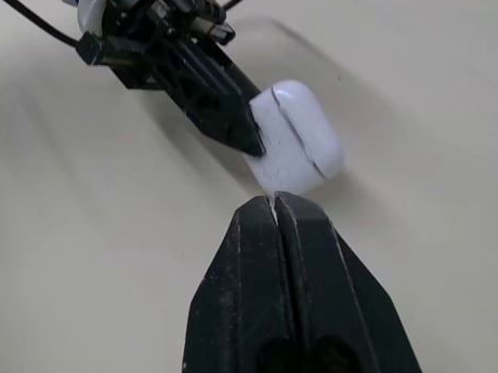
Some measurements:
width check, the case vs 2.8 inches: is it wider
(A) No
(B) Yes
(A)
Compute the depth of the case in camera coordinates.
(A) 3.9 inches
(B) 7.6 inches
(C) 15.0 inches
(B)
